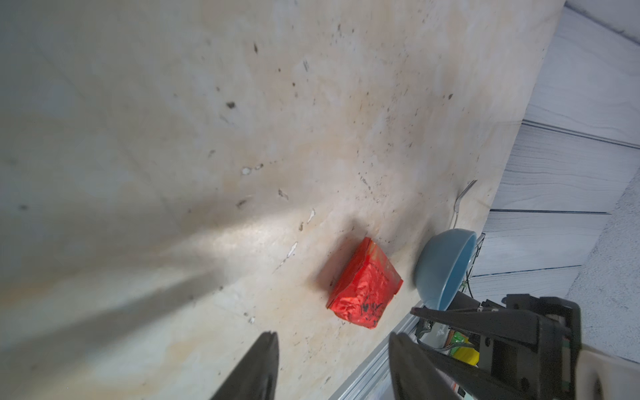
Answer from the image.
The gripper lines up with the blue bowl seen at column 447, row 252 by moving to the right.
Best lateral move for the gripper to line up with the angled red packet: right.
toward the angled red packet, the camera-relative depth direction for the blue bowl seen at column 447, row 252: closer
